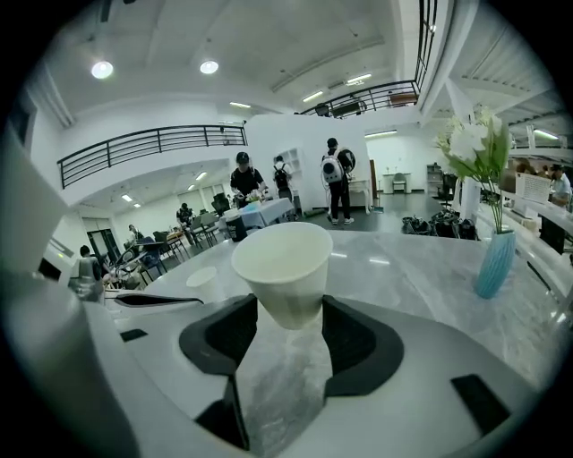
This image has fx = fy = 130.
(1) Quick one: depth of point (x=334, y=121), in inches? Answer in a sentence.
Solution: The estimated depth of point (x=334, y=121) from the camera is 109.3 in.
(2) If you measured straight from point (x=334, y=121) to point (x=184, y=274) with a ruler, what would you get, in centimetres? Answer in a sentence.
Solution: distance from point (x=334, y=121) to point (x=184, y=274) is roughly 407.3 cm
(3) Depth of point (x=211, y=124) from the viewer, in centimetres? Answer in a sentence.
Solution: Seen from the camera, point (x=211, y=124) lies at a depth of 360.3 cm.
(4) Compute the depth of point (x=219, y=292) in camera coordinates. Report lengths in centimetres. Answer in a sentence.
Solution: The distance between the lens and point (x=219, y=292) is 26.8 cm.
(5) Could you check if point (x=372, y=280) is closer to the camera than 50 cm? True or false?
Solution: True
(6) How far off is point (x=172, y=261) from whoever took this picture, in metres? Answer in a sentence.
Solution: Along the camera's viewing axis, point (x=172, y=261) is 2.703 m out.
